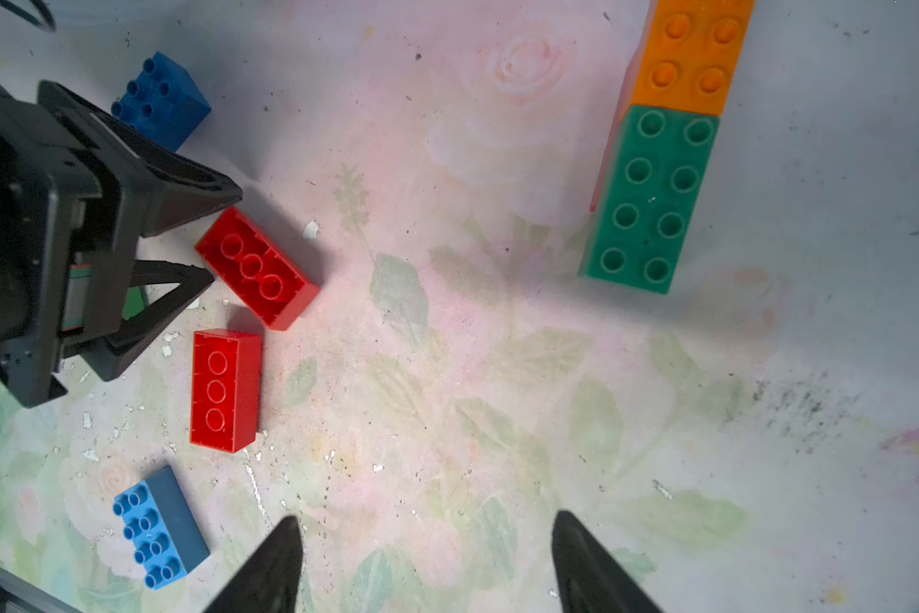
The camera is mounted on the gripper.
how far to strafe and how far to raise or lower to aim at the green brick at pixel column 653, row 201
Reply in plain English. Approximately 9.1 cm to the right and 5.9 cm up.
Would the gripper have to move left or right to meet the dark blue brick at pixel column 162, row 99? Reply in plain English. Left, as far as I can tell.
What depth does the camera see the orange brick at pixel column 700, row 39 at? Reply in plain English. It's 13.9 cm away.
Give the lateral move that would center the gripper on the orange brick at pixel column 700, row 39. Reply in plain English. From here, 10.4 cm to the right.
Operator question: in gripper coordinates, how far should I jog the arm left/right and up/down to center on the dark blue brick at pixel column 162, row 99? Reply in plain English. To line the gripper up with the dark blue brick at pixel column 162, row 99 in its own frame, it should move 15.2 cm to the left and 9.5 cm up.
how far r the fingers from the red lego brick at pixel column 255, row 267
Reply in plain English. Something like 16.0 cm.
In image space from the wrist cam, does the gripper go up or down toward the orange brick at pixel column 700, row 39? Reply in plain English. It has to go up to point at the orange brick at pixel column 700, row 39.
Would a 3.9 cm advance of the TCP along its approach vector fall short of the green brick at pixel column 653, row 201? Yes
